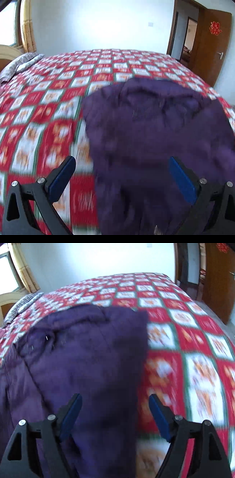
Looking through the camera, the big bed cover at pixel (52, 101) is about 34.3 cm away.
Looking through the camera, point (133, 182) is about 14.9 cm away.
Looking through the camera, point (176, 56) is about 330.3 cm away.
Looking through the camera, point (149, 165) is about 17.2 cm away.
Looking through the camera, point (193, 145) is about 20.4 cm away.
Looking through the camera, point (160, 32) is about 154.9 cm away.
From where the picture was taken, point (201, 47) is about 155.8 cm away.
